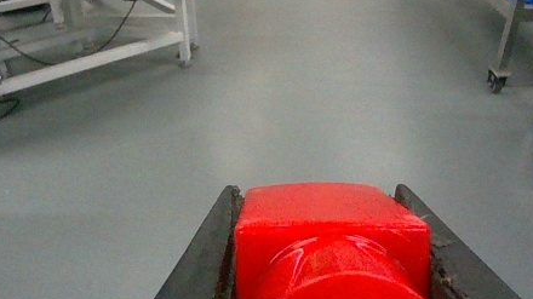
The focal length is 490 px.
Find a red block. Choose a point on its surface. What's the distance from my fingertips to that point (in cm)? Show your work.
Where the fingertips would meet: at (315, 211), depth: about 10.1 cm
Red block: at (333, 256), depth: about 7.2 cm
Forward = object depth - fingertip depth = 7.2 - 10.1 = -2.9 cm
Right of the fingertips: about 0.0 cm
Down from the fingertips: about 0.0 cm
Total distance = sqrt(forward^2 + right^2 + down^2) = sqrt((-2.9)^2 + 0.0^2 + 0.0^2) = 2.9 cm
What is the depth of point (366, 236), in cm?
7.8
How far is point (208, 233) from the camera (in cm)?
7.6
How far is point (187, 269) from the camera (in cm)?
7.1
